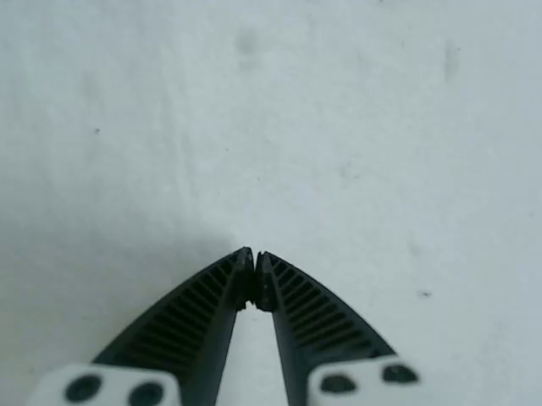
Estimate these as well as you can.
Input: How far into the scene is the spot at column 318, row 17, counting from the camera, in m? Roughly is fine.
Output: 0.17m.
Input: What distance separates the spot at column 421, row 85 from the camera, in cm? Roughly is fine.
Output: 20cm.
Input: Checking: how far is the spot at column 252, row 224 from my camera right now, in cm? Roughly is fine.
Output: 17cm.
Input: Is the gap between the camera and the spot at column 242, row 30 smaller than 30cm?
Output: Yes.
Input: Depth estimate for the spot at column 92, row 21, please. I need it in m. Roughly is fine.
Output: 0.14m.
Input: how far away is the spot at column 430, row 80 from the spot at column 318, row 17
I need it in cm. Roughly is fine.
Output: 7cm.
